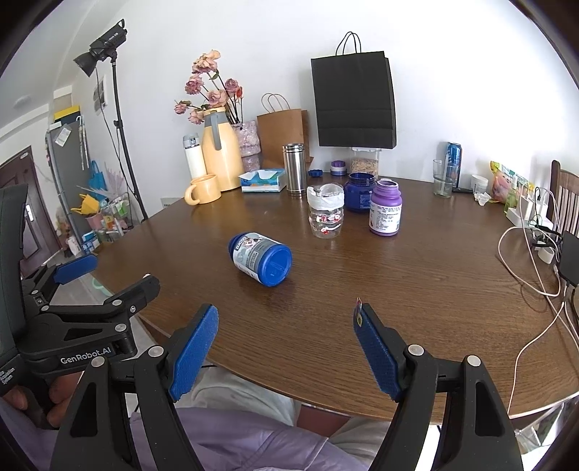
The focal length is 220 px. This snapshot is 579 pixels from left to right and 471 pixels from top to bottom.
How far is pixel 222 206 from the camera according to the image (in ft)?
2.084

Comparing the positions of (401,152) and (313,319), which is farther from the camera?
(401,152)

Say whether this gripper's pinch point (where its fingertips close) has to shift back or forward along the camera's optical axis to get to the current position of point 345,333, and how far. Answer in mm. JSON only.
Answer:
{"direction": "forward", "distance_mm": 113}

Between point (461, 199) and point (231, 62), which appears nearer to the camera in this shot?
point (461, 199)

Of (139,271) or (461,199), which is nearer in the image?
(139,271)

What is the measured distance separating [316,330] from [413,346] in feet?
0.627

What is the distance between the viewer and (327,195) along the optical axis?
1.233ft

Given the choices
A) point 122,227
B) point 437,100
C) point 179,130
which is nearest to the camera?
point 437,100

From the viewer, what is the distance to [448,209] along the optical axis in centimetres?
48.4

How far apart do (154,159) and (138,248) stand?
109.4cm

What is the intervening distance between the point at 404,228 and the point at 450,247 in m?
0.111

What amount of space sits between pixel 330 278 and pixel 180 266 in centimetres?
27.9

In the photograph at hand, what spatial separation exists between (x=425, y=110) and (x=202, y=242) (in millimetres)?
816

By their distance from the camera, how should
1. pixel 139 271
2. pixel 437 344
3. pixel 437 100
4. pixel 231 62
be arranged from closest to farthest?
pixel 437 344 → pixel 139 271 → pixel 437 100 → pixel 231 62

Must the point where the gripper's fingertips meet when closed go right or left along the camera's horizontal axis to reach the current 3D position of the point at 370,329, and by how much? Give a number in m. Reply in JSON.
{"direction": "right", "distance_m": 0.037}

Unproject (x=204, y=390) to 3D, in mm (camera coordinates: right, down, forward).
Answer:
(-147, 260, 316)

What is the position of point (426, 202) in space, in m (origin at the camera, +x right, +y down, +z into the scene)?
(0.393, -0.118, 0.530)

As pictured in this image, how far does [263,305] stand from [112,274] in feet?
1.267

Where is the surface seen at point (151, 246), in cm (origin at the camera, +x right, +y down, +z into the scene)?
(-33.5, 0.5, 48.1)

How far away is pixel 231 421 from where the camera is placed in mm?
190

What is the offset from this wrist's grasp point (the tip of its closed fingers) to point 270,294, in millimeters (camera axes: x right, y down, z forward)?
(-23, 35, 185)

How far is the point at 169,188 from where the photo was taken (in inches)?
51.96

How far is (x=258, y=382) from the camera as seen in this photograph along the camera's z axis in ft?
0.662

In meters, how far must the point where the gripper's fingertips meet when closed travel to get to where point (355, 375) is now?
0.137

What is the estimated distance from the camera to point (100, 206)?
5.043 feet

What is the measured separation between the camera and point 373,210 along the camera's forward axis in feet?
1.317

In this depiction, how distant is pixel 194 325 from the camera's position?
0.293 feet
